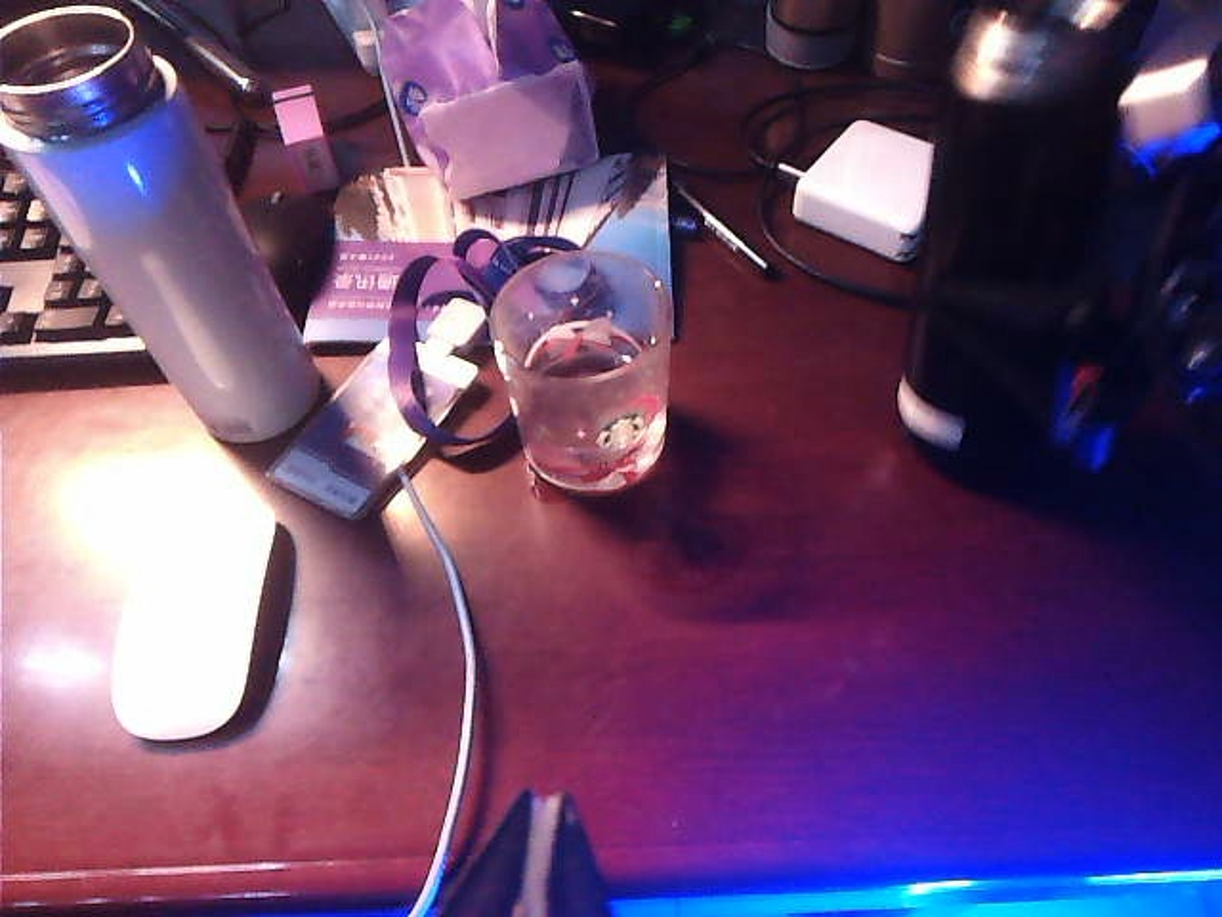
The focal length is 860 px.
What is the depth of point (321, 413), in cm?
45.2
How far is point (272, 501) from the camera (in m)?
0.428
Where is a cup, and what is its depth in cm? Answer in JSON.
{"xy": [583, 319], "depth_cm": 38.1}
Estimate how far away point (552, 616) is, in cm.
39.0
